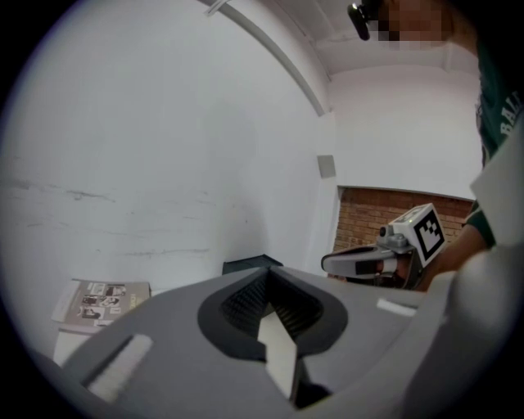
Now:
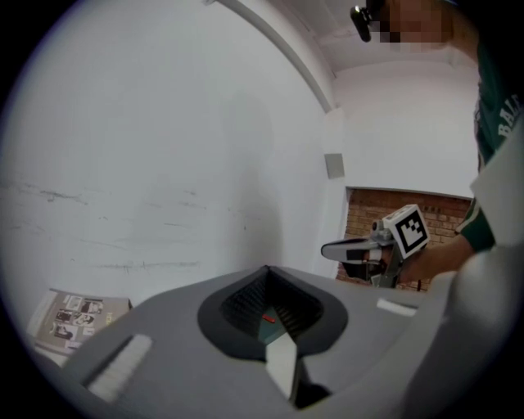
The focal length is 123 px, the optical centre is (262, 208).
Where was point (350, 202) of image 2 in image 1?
[341, 200]
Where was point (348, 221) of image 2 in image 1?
[340, 217]
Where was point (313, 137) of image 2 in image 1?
[307, 141]
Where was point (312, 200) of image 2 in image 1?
[305, 198]
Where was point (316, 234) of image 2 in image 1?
[309, 229]
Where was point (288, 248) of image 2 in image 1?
[283, 240]
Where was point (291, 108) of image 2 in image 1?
[286, 115]
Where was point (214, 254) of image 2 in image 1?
[221, 243]
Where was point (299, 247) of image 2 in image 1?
[293, 240]
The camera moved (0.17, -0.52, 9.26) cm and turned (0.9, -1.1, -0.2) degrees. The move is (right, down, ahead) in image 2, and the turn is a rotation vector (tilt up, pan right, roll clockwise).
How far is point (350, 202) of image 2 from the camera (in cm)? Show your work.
Match in image 1: (341, 200)
Lens distortion: too large to triangulate
Depth ≈ 105.7 cm
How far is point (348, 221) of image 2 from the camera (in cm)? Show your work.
Match in image 1: (340, 217)
Lens distortion: too large to triangulate
Depth ≈ 104.5 cm
